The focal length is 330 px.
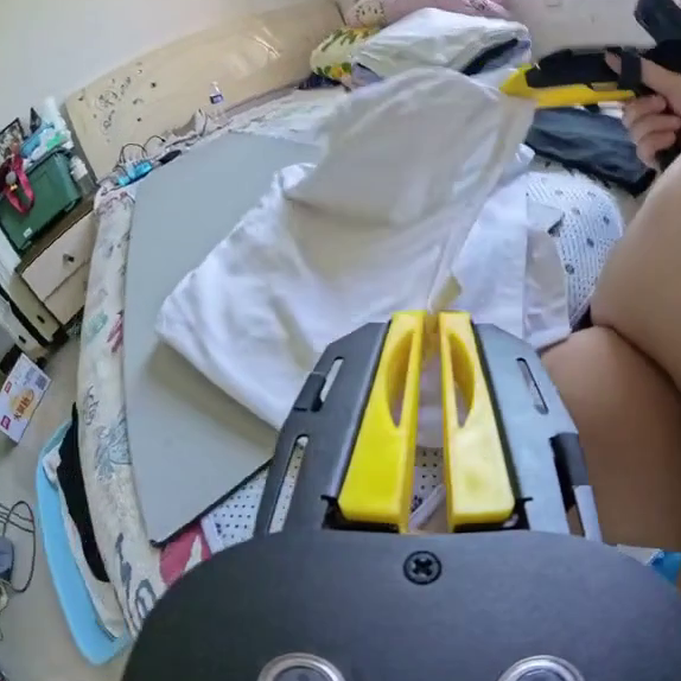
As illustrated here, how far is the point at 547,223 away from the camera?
251mm

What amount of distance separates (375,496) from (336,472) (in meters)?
0.010

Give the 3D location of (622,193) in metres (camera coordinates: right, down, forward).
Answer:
(0.344, -0.184, 0.286)

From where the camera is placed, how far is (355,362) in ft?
0.324

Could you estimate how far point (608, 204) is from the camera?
26.0 centimetres

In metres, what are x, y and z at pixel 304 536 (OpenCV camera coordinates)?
(-0.008, 0.036, 0.057)

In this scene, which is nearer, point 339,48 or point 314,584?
point 314,584

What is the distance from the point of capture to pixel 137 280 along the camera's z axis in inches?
18.67

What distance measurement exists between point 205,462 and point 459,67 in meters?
0.764

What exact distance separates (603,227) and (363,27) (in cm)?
178.3

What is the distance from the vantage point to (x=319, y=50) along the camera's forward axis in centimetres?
142.0

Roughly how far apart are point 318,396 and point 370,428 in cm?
1.9

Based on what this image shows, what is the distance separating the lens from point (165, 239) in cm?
54.9

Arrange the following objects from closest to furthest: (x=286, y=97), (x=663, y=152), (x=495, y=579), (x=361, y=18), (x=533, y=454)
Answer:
(x=495, y=579), (x=533, y=454), (x=663, y=152), (x=361, y=18), (x=286, y=97)

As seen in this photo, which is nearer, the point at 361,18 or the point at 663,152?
the point at 663,152

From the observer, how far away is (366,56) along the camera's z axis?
2.146 feet

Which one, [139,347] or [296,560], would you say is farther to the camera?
[139,347]

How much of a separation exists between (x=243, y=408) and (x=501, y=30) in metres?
0.825

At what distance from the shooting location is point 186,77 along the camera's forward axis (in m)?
1.554

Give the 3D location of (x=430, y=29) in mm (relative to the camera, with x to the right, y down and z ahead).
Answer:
(155, -717, 540)

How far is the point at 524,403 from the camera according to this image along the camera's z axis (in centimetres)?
7.5

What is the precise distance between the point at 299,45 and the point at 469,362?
8.626 feet

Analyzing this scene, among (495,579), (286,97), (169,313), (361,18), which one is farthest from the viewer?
(286,97)
